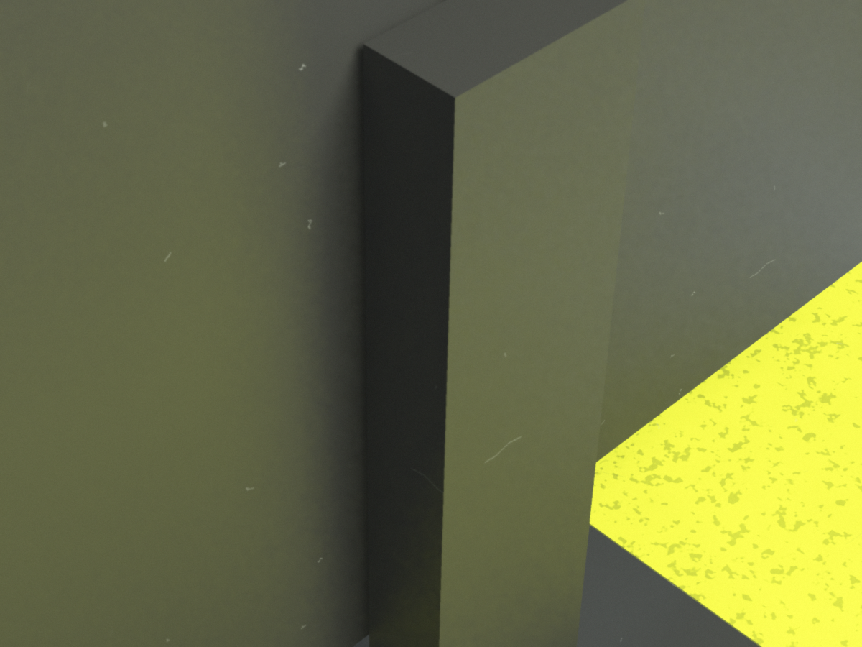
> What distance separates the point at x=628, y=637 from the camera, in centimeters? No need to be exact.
60
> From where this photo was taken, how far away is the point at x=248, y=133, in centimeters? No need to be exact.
36
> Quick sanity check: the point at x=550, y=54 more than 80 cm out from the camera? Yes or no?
no
